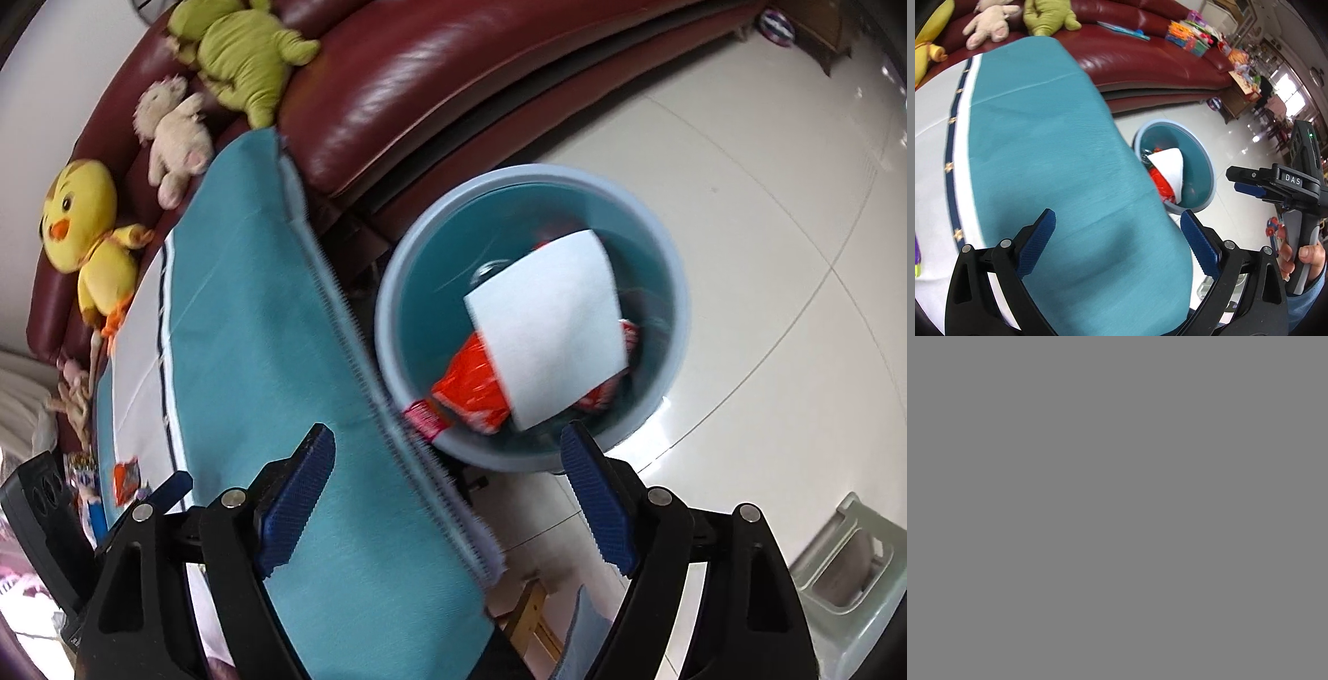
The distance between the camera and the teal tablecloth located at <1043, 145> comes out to 0.176 m.
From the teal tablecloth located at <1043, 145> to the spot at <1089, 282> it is 0.161 m.
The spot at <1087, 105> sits 0.215 m from the camera.
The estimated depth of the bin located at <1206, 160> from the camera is 0.375 m.
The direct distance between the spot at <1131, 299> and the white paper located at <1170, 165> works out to 0.318 m.
